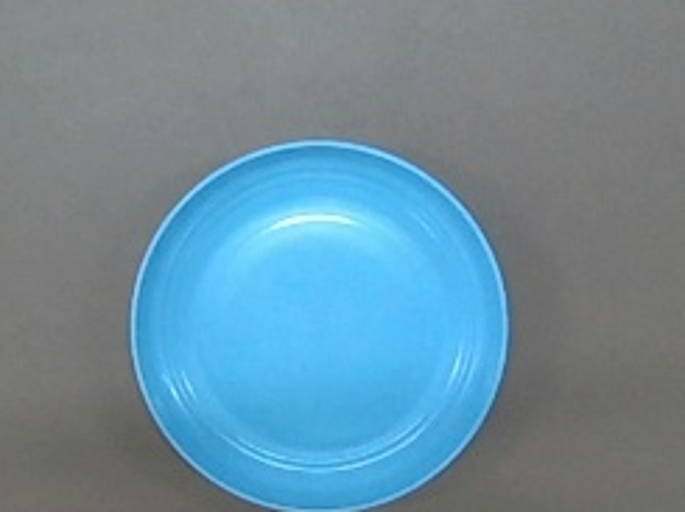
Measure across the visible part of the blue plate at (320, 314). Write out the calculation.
Actual span ≈ 19.7 cm
Edges: (132, 328), (507, 328)
Apparent span = 507 − 132 = 375 px
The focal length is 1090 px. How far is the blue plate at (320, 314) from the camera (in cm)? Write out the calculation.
Distance = focal length × actual span ÷ apparent span = 1090 × 19.7 ÷ 375 = 57.3 cm
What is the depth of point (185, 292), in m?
0.578
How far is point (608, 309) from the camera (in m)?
0.588
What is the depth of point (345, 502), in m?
0.581
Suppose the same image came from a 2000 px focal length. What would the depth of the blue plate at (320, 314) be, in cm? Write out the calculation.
Distance = focal length × actual span ÷ apparent span = 2000 × 19.7 ÷ 375 = 105.1 cm
